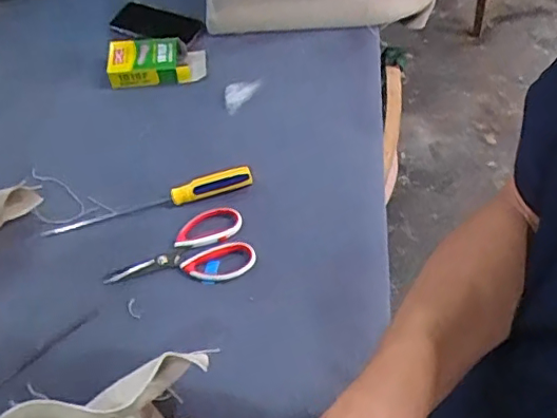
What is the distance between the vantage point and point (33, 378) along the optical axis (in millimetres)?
690

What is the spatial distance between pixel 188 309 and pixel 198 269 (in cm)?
5.4

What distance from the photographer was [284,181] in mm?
845

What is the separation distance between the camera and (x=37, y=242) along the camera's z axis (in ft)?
2.64

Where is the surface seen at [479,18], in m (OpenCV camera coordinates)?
(0.644, -0.610, 1.901)

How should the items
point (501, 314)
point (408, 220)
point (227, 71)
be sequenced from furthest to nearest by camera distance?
point (408, 220)
point (227, 71)
point (501, 314)

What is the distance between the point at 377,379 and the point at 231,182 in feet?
1.85

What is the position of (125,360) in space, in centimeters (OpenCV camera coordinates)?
(-18.3, 18.0, 70.6)

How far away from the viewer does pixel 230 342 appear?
27.84 inches

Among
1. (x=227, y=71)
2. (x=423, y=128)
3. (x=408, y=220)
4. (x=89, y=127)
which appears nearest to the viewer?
(x=227, y=71)

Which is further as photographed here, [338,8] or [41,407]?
[338,8]

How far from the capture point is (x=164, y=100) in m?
0.93

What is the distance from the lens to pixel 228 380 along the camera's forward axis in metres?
0.67

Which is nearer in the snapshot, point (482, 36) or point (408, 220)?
point (408, 220)

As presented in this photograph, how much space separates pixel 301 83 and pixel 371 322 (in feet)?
1.32

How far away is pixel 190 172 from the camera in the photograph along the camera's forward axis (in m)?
1.00

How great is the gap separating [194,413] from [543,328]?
16.52 inches

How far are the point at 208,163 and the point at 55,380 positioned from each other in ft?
1.34

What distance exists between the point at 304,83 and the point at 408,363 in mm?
703

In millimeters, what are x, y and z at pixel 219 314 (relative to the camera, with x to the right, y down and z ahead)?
(-72, 130, 734)

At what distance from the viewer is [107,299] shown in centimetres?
75.7

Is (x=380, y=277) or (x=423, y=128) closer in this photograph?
(x=380, y=277)

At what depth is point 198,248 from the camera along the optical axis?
77.5 cm
